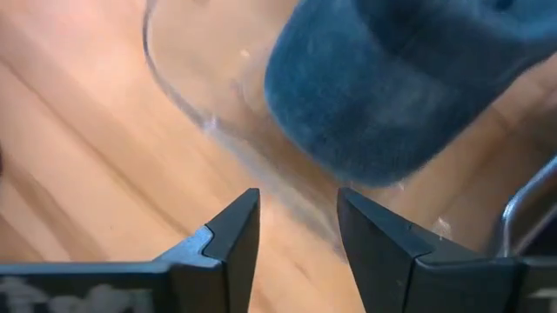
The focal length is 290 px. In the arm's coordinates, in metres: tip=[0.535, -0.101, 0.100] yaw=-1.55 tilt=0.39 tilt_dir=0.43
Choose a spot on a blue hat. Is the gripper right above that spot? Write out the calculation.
Blue hat: pixel (392, 87)
Going straight down, the gripper lands at: (314, 181)
Offset right in the image ≈ 0.042 m
Offset up in the image ≈ 0.055 m
Image right, in the arm's axes = (cos(yaw), sin(yaw)) = (cos(-1.55), sin(-1.55)) = (0.021, -1.000)
Image up, in the arm's axes = (-sin(yaw), cos(yaw)) = (1.000, 0.021)
Move = offset right * image right + offset up * image up = 0.042 * (0.021, -1.000) + 0.055 * (1.000, 0.021) = (0.056, -0.041) m
New position = tip + move = (0.535, -0.101) + (0.056, -0.041) = (0.591, -0.142) m
Distance to move = sqrt(0.056^2 + (-0.041)^2) = 0.069 m
Lined up (within 0.02 m)? 0.069 >= 0.02, so no
